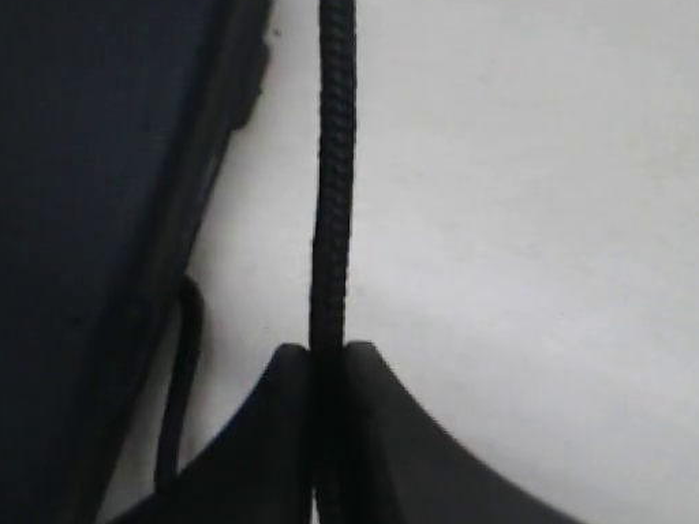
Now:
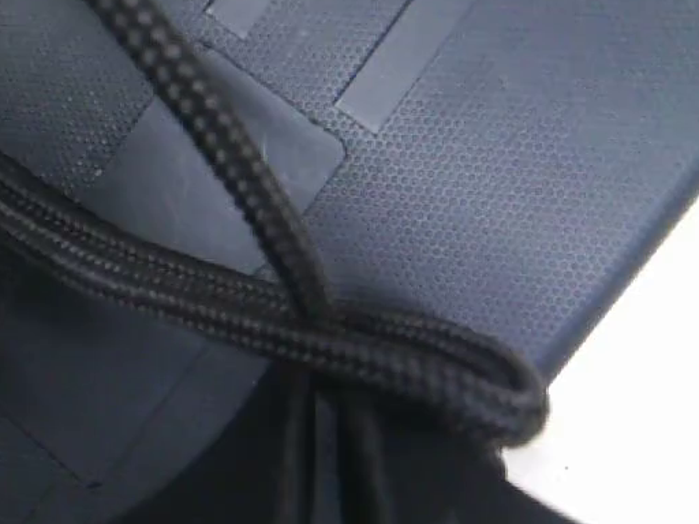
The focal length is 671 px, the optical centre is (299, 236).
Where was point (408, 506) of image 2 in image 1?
on the gripper
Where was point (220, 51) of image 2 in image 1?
out of view
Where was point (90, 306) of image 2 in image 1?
out of view
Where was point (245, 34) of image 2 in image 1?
out of view
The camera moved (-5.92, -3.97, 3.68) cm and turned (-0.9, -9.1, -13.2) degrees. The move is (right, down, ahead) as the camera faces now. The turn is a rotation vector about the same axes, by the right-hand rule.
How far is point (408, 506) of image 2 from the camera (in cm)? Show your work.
Match in image 1: it moves with the camera, so can't triangulate
Depth ≈ 6.6 cm
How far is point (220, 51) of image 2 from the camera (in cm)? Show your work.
Match in image 1: out of view, so can't triangulate
Depth ≈ 15.1 cm
